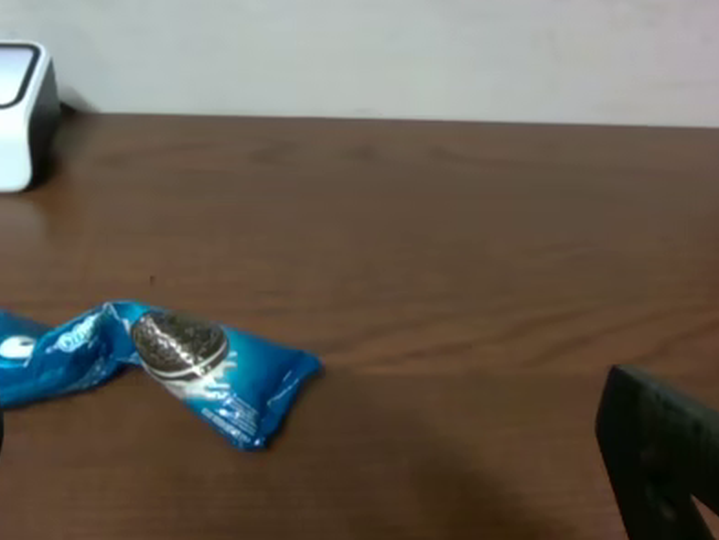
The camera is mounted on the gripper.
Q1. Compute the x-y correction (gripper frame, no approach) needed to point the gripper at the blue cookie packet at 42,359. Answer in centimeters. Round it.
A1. Left: 12 cm; down: 11 cm.

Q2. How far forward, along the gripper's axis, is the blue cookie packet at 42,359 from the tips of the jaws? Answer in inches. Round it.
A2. 6 in.

